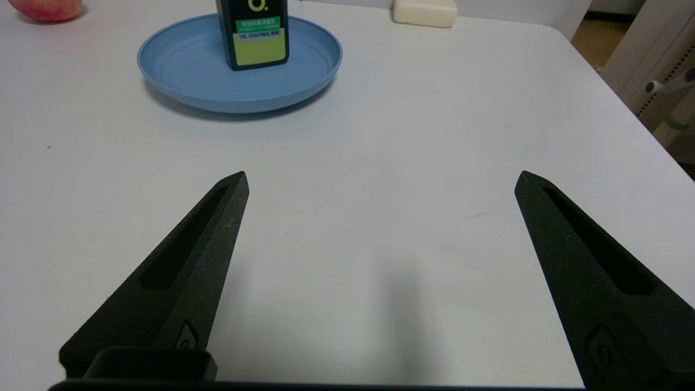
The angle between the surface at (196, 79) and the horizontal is 1°.
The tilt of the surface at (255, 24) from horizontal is 87°.
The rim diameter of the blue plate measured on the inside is 18.8 cm.
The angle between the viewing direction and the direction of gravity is 44°.
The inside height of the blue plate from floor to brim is 2.2 cm.
